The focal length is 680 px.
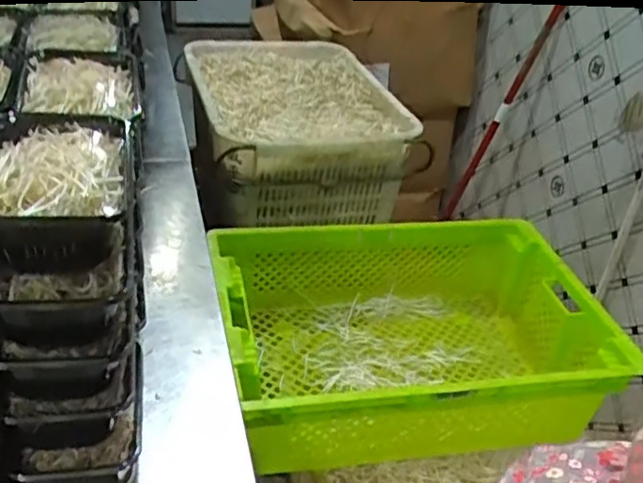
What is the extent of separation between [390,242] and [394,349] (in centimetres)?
19.0

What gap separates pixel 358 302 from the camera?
130.0 centimetres

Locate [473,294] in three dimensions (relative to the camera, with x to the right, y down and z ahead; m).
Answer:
(0.299, 0.105, 1.362)

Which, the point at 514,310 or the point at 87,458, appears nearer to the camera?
the point at 87,458

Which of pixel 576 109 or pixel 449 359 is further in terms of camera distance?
pixel 576 109

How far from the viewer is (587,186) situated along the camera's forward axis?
6.002ft

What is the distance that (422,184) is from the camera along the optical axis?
2.080 m

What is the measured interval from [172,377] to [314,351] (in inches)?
16.41

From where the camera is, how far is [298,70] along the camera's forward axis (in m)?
1.491

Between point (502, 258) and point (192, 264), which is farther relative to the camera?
point (502, 258)

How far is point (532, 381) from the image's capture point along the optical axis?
0.957m

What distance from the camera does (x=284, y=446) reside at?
941mm

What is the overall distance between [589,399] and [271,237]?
551 millimetres

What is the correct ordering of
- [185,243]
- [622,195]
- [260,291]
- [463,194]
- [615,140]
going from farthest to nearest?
[463,194]
[622,195]
[615,140]
[260,291]
[185,243]

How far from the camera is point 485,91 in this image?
1.823 m

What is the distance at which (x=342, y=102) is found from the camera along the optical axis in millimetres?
1421

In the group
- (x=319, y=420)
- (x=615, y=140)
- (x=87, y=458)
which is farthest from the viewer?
(x=615, y=140)

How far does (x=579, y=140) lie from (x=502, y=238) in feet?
2.381

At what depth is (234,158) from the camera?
123.3 centimetres

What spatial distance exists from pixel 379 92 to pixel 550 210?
2.429ft

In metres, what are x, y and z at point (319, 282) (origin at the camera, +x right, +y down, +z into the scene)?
(-0.004, 0.074, 1.248)

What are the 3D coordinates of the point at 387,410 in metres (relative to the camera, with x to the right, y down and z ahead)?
(0.088, 0.226, 0.922)

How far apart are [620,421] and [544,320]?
0.713 meters
